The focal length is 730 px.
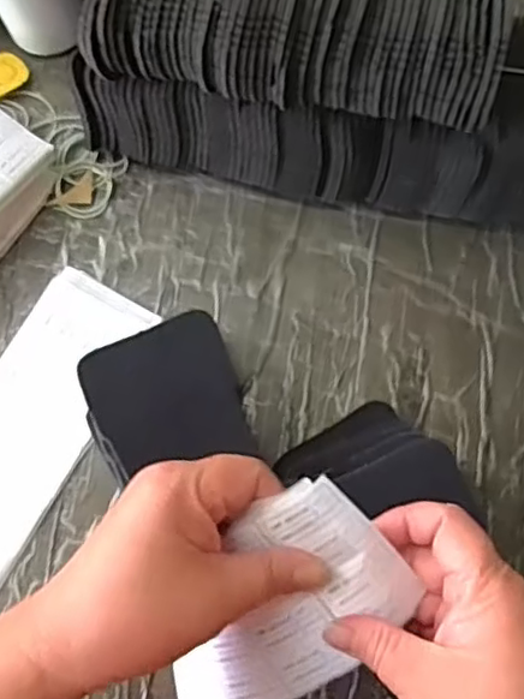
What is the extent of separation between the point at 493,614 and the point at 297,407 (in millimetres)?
243

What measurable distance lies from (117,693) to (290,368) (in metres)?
0.237

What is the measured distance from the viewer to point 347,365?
0.524 meters

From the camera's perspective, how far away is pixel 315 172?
498mm

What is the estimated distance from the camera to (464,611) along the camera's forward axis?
0.980 feet

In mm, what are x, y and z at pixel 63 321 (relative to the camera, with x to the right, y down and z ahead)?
(-142, -21, 529)

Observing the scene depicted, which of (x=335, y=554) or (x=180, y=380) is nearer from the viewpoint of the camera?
(x=335, y=554)

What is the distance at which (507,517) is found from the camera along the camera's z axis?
19.46 inches

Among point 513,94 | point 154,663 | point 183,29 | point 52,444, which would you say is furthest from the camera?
point 52,444

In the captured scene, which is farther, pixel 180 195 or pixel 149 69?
pixel 180 195

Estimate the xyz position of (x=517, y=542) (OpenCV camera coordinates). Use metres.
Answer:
(0.169, 0.127, 0.490)

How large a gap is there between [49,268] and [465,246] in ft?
1.011

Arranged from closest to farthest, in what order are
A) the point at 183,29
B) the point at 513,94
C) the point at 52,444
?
the point at 183,29, the point at 513,94, the point at 52,444

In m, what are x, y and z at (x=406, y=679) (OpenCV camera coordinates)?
(0.059, 0.134, 0.304)

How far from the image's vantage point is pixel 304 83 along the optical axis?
414mm

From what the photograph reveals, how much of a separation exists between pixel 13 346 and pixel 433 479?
304 millimetres

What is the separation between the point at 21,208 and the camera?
542 mm

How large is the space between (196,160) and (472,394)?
0.856 feet

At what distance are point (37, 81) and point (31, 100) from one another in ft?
0.060

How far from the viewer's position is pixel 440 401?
51.6 cm

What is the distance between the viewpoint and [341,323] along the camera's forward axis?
0.530 meters

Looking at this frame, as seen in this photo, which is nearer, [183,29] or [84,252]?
[183,29]

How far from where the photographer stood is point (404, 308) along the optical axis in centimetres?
53.0
